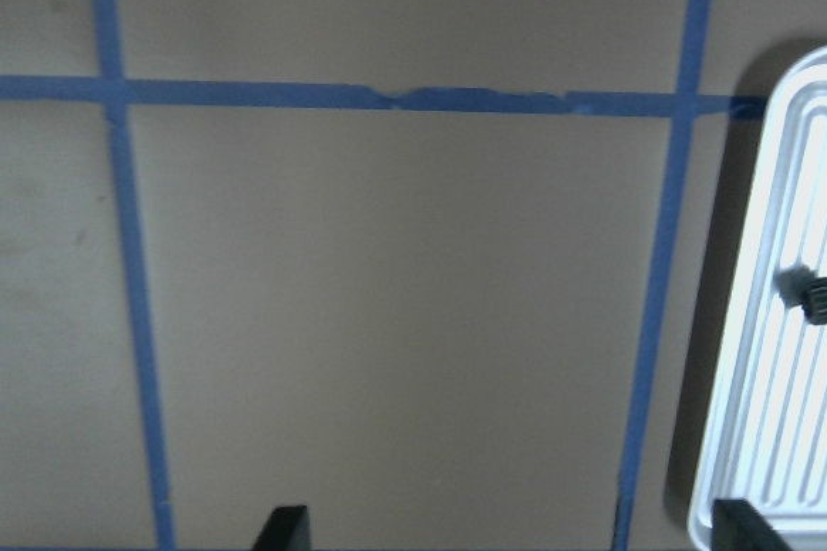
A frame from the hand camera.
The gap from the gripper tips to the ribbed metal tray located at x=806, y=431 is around 25.1 centimetres.
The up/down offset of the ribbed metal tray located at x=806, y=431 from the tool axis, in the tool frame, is 4.2 centimetres down.
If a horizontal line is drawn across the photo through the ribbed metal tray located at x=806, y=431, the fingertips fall below it.
